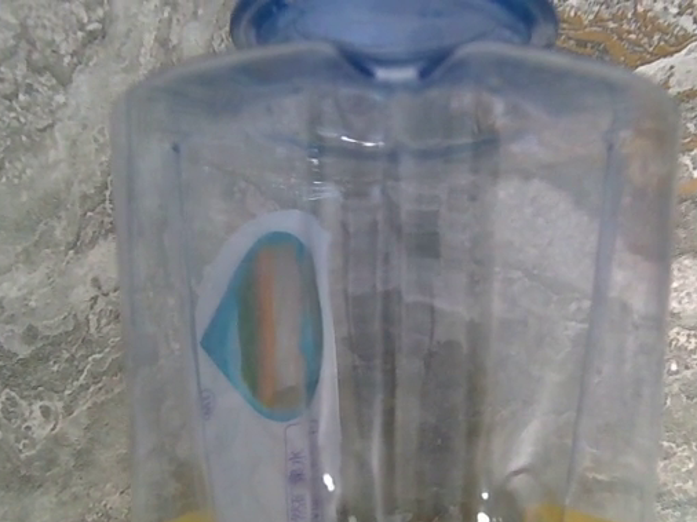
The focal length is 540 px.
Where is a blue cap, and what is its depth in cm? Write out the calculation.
Position in the image: (393, 30)
Opposite edges: (230, 30), (557, 30)
Span in the image = 557 - 230 = 327 px
Actual span ≈ 5.4 cm
Depth = focal length × actual span / span in the image = 540 × 5.4 / 327 = 8.9 cm
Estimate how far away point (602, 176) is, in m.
0.09
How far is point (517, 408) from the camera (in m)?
0.10
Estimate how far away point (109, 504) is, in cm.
9.6
